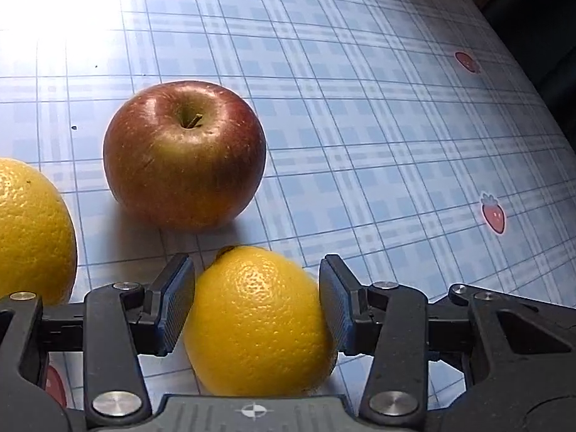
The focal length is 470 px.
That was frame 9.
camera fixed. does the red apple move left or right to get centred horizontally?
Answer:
right
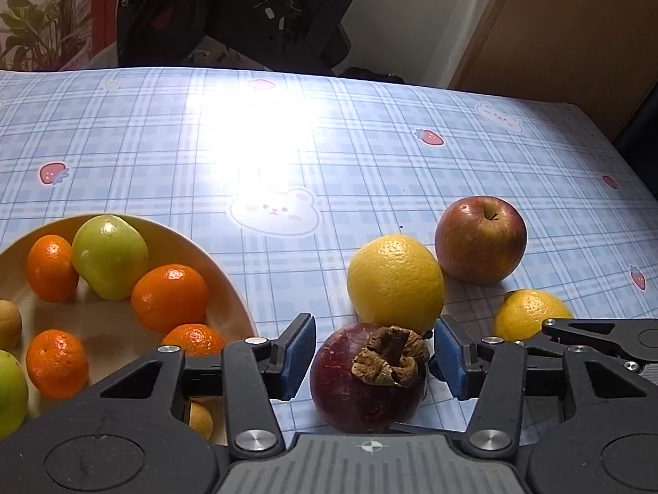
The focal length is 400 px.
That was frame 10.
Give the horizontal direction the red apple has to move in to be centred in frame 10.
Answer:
left
